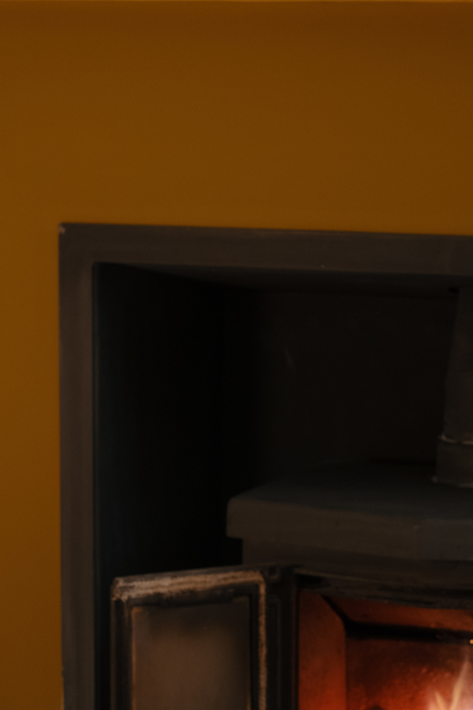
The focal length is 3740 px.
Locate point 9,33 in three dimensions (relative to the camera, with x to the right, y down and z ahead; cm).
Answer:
(-35, -50, 586)

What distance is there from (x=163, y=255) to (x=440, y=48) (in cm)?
61

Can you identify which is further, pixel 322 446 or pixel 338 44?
pixel 322 446

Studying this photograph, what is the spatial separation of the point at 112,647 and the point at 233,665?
25 cm

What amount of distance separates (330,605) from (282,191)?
0.78 meters

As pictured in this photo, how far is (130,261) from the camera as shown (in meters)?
5.81

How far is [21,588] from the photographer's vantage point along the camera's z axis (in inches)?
239

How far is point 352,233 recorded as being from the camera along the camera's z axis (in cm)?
557

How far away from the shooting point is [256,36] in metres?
5.60

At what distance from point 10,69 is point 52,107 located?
0.31 ft

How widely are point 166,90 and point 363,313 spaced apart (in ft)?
3.11

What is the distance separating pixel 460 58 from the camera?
5.40m

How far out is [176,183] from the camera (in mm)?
5761

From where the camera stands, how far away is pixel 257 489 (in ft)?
19.6

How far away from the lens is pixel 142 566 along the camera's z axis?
6210 millimetres

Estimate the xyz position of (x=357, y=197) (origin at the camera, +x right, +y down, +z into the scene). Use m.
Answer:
(0.18, -0.23, 5.57)

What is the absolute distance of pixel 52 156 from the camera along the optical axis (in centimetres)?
589

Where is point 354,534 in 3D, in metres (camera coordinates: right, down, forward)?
(0.18, 0.27, 5.69)

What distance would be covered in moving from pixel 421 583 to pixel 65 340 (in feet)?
2.28

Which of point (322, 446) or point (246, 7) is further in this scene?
point (322, 446)
